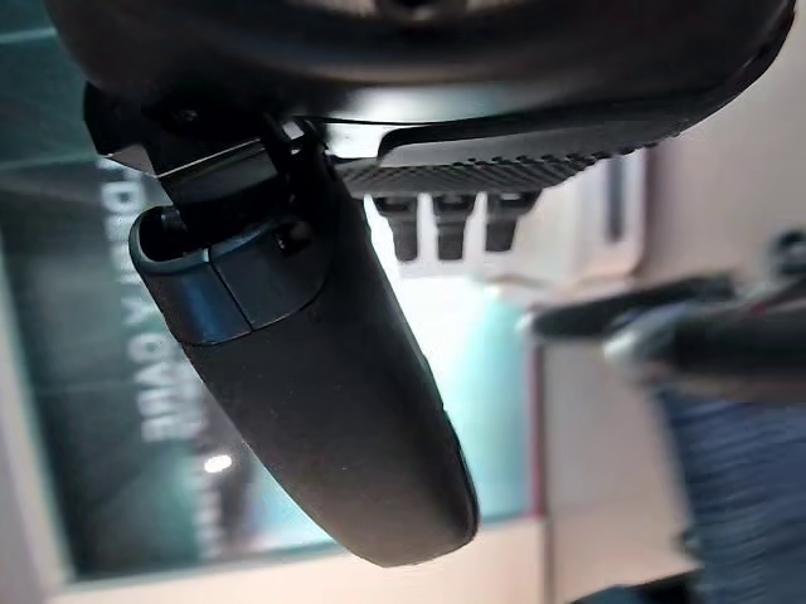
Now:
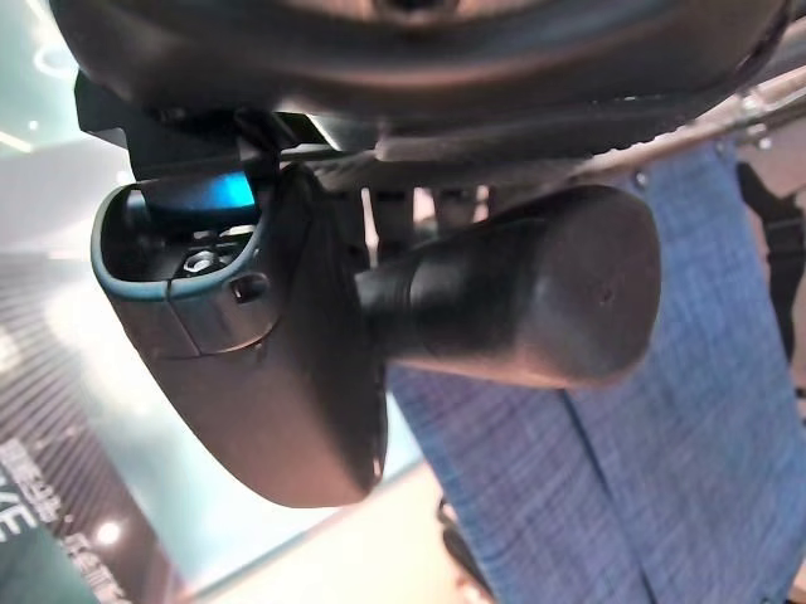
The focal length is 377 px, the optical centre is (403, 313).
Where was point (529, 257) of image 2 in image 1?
moved
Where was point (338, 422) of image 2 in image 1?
on the gripper
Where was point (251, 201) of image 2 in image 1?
moved
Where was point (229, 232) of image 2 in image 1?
moved
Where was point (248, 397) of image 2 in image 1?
moved
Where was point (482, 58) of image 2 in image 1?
on the gripper
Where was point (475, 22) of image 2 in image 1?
on the gripper
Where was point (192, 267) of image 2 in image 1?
moved
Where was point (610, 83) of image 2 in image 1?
on the gripper
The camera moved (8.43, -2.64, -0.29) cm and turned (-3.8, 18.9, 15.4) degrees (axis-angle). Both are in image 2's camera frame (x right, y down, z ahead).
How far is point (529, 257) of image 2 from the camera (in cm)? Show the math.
Match in image 1: it moved, so can't triangulate
Depth by eye ≈ 7.3 cm
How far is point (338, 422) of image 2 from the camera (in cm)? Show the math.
Match in image 1: it moves with the camera, so can't triangulate
Depth by eye ≈ 8.0 cm
